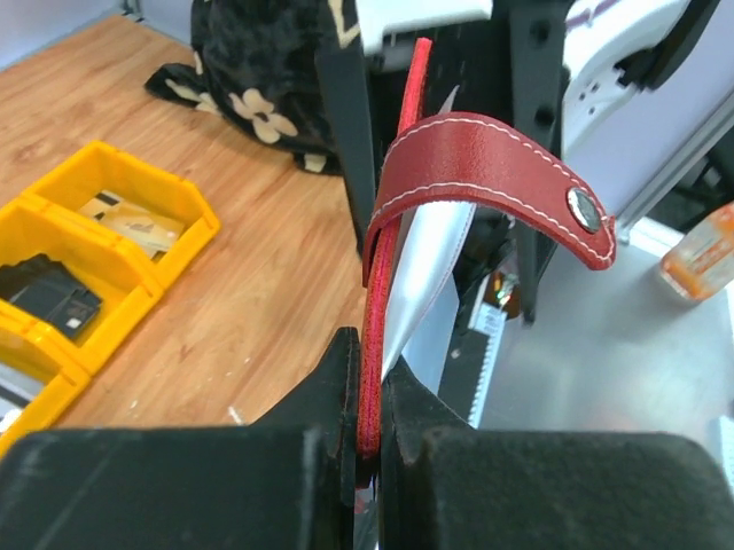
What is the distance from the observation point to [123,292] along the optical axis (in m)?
0.579

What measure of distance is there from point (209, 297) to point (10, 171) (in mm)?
321

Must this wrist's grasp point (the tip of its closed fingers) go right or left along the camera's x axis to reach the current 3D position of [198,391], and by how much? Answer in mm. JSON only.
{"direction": "left", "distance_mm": 184}

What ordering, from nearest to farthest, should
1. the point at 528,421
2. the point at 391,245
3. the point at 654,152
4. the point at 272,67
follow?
1. the point at 391,245
2. the point at 528,421
3. the point at 272,67
4. the point at 654,152

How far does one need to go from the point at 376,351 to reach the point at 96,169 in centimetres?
64.1

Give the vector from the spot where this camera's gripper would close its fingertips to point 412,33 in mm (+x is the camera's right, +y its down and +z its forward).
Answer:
(18, -124, 64)

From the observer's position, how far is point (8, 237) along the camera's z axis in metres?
0.539

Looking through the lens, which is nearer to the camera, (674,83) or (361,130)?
(361,130)

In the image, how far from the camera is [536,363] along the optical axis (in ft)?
2.196

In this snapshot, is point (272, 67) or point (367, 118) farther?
point (272, 67)

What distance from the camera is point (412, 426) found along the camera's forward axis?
79 mm

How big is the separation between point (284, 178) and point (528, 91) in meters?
0.604

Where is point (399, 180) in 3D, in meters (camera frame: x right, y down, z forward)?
(0.006, -0.019, 0.097)

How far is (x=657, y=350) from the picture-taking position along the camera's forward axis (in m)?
0.738

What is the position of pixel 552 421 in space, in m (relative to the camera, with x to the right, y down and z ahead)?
(0.235, 0.185, 0.620)

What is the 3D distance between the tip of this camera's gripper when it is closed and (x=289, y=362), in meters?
0.453

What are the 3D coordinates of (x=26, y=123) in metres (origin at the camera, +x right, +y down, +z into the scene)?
(-0.483, -0.216, 0.704)

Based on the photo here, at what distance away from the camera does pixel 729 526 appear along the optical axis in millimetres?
30

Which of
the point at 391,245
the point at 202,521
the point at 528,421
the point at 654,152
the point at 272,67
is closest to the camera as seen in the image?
the point at 202,521

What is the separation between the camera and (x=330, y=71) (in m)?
0.210

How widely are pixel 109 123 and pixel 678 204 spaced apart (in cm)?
256.8

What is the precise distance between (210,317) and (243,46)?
36.3cm

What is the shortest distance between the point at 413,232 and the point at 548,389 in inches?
23.58

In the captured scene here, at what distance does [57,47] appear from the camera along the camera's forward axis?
815mm

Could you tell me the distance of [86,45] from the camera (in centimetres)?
83.7

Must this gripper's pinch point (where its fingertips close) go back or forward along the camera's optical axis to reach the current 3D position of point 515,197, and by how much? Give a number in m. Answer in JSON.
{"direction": "back", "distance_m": 0.063}
